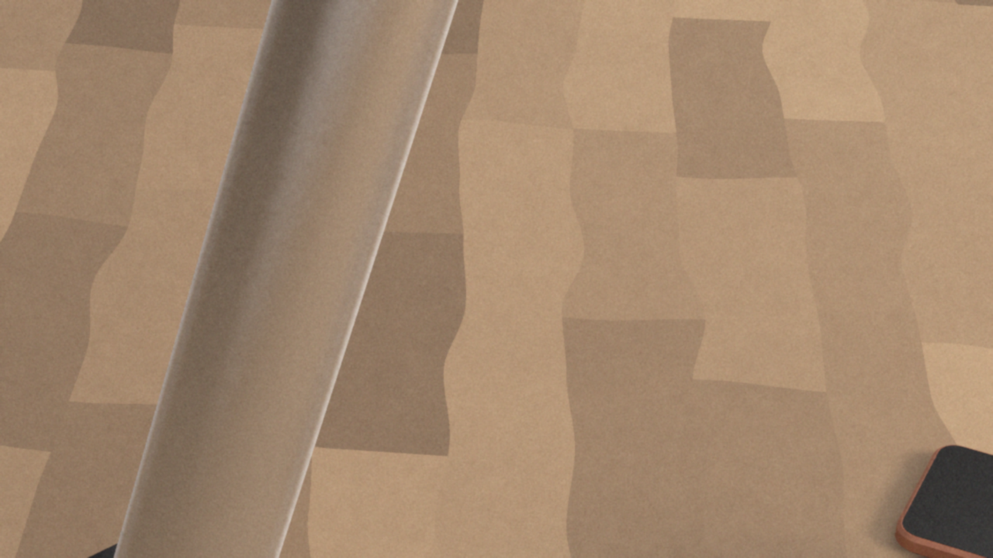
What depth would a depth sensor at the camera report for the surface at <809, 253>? 1223 millimeters
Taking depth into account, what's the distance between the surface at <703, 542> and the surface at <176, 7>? 522 millimeters
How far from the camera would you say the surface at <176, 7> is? 1407 millimeters
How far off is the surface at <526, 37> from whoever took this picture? 1397 millimeters
